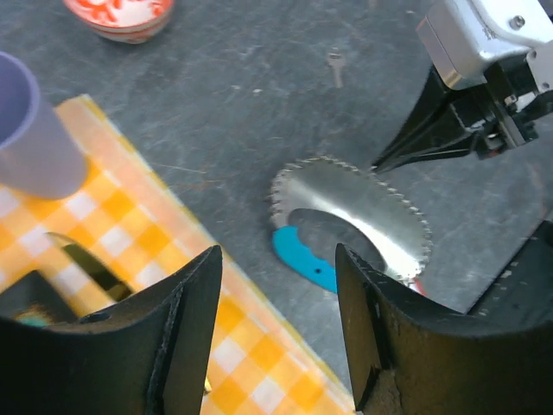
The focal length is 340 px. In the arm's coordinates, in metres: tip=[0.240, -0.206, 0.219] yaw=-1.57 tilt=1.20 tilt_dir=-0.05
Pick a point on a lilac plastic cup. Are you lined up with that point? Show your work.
Lilac plastic cup: pixel (43, 164)
Spot straight below the gripper: (252, 288)
Error right in the image ~ -0.173 m
Error up in the image ~ 0.087 m
Image right, in the arm's axes = (cos(yaw), sin(yaw)) = (cos(-1.57), sin(-1.57)) = (0.001, -1.000)
Image up, in the arm's axes = (-sin(yaw), cos(yaw)) = (1.000, 0.001)
Move = error right * image right + error up * image up = -0.173 * (0.001, -1.000) + 0.087 * (1.000, 0.001) = (0.087, 0.173) m
Goal = tip + move = (0.240, -0.206) + (0.087, 0.173) = (0.327, -0.033) m
Distance to move = sqrt(0.087**2 + 0.173**2) = 0.194 m
Lined up (within 0.02 m)? 0.194 >= 0.02, so no
